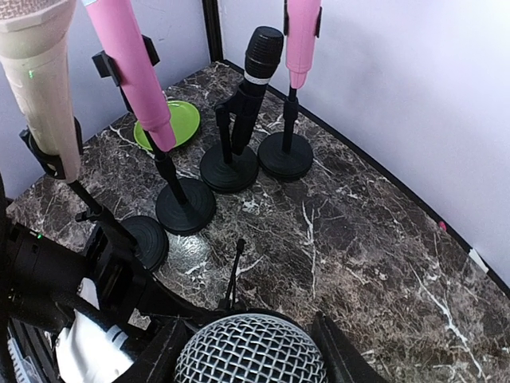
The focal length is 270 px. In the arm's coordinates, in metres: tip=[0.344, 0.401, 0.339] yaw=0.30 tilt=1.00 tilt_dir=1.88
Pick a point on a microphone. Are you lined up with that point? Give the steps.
Microphone: pixel (112, 16)
Spot straight below the gripper: (248, 330)
Error right in the picture ≈ -0.099 m
Error up in the picture ≈ 0.188 m
Picture right, in the arm's axes = (cos(yaw), sin(yaw)) = (cos(0.30), sin(0.30)) = (0.955, 0.296)
Picture up, in the arm's axes = (-sin(yaw), cos(yaw)) = (-0.296, 0.955)
Move = error right × picture right + error up × picture up = -0.099 × (0.955, 0.296) + 0.188 × (-0.296, 0.955) = (-0.150, 0.150) m
Goal = tip + move = (0.344, 0.401) + (-0.150, 0.150) = (0.194, 0.551) m
Distance to move = √((-0.150)² + 0.150²) = 0.212 m
Lined up (within 0.02 m)? 0.212 ≥ 0.02, so no
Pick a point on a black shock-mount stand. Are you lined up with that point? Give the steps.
Black shock-mount stand: pixel (185, 203)
Spot straight below the gripper: (248, 330)
Error right in the picture ≈ -0.112 m
Error up in the picture ≈ 0.222 m
Picture right, in the arm's axes = (cos(yaw), sin(yaw)) = (cos(0.30), sin(0.30)) = (0.955, 0.296)
Picture up, in the arm's axes = (-sin(yaw), cos(yaw)) = (-0.296, 0.955)
Move = error right × picture right + error up × picture up = -0.112 × (0.955, 0.296) + 0.222 × (-0.296, 0.955) = (-0.173, 0.179) m
Goal = tip + move = (0.344, 0.401) + (-0.173, 0.179) = (0.171, 0.580) m
Distance to move = √((-0.173)² + 0.179²) = 0.249 m
Lined up (within 0.02 m)? 0.249 ≥ 0.02, so no
